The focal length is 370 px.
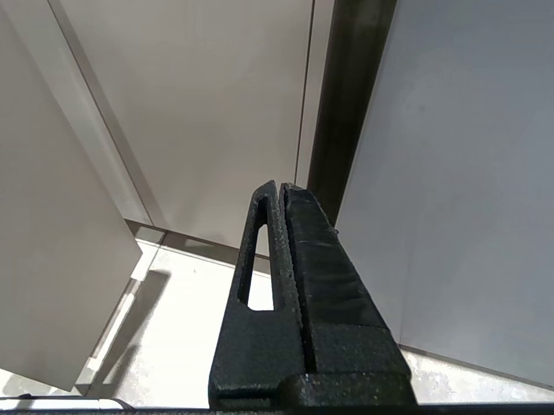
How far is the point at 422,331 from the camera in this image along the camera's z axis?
0.670 m

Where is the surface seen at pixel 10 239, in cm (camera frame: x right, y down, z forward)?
(-33.2, 4.0, 43.6)

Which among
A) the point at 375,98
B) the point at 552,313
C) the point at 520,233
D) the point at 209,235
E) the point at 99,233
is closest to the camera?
the point at 375,98

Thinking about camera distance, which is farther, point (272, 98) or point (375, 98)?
point (272, 98)

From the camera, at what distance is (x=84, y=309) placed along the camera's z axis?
632 mm

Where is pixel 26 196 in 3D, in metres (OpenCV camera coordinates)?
(-0.318, -0.014, 0.447)

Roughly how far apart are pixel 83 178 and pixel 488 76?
0.527 meters

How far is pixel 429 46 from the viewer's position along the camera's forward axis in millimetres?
270

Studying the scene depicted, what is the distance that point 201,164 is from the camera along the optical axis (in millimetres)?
585

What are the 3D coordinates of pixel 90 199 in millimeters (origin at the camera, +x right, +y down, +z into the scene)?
(-302, -13, 579)

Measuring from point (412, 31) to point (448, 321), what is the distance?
50.0 cm

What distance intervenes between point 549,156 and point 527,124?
0.042 meters

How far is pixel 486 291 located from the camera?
51.4 cm

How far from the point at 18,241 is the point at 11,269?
0.119ft

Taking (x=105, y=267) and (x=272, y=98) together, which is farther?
(x=105, y=267)

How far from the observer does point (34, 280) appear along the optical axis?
0.493 m

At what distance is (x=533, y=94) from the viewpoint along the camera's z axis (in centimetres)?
28.0

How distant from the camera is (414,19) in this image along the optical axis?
0.259m

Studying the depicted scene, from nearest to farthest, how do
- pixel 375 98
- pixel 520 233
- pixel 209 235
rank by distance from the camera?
pixel 375 98 < pixel 520 233 < pixel 209 235

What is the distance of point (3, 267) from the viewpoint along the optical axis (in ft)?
1.431

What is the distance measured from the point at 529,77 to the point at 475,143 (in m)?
0.069

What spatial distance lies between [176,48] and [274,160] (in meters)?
0.195

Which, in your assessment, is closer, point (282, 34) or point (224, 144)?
point (282, 34)
